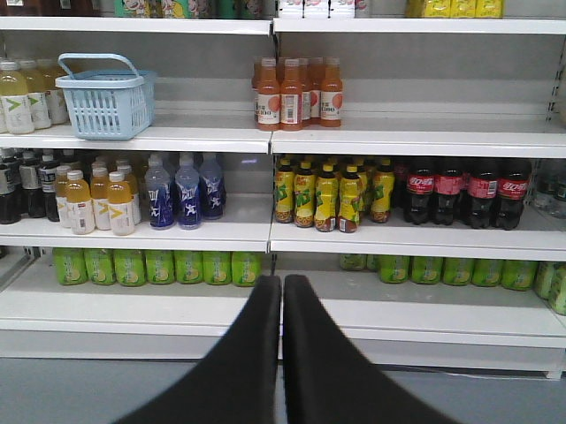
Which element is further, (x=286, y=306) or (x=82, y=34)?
(x=82, y=34)

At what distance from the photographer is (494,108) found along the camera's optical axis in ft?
4.69

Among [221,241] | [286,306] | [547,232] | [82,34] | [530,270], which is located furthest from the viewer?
[530,270]

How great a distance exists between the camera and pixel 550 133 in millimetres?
1251

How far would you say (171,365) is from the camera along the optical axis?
124.5 cm

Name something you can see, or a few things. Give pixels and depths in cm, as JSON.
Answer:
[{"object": "light blue slotted basket", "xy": [104, 98], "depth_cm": 98.4}]

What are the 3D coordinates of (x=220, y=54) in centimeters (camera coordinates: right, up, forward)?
(-17.4, 42.8, 128.2)

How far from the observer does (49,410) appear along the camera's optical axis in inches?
44.93

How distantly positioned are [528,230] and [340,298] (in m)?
0.61

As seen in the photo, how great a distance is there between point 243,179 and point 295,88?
44.3cm

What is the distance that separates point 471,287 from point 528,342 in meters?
0.25

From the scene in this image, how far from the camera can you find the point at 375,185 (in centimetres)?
134.2

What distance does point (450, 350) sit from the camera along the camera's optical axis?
1.31 metres

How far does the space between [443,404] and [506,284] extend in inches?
18.82

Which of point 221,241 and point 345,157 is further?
point 345,157

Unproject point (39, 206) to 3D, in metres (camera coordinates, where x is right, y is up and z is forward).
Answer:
(-0.662, -0.017, 1.215)

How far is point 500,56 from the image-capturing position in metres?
1.37

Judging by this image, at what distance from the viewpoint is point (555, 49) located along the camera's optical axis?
1.35 m
